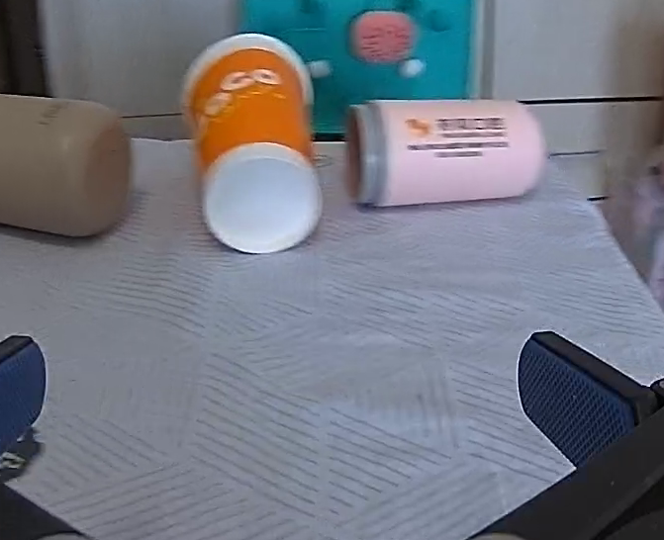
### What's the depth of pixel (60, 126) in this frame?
0.365 m.

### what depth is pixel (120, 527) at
0.229 m.

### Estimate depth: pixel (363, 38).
0.893 m.

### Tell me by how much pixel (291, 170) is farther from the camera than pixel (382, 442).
0.100 m.

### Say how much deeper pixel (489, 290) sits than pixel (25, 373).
0.249 m.

